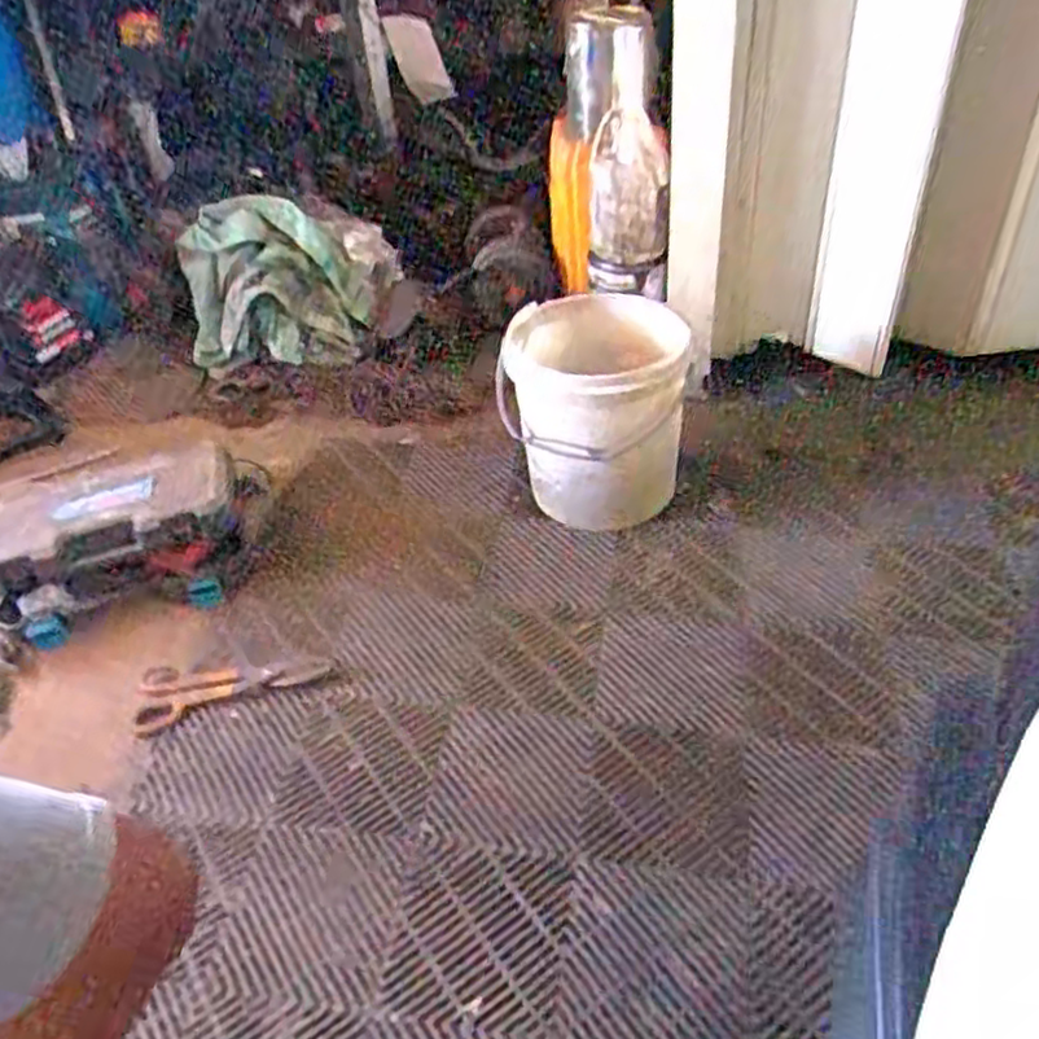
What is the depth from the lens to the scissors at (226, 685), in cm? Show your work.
Opposite edges: (133, 729), (334, 665)
Real span across the view ≈ 32.1 cm
Span in pixels = √((334 - 133)² + (729 - 665)²) = 211 px
Focal length ≈ 870 px
Depth = focal length · real span / span in pixels = 870 · 32.1 / 211 = 132.4 cm
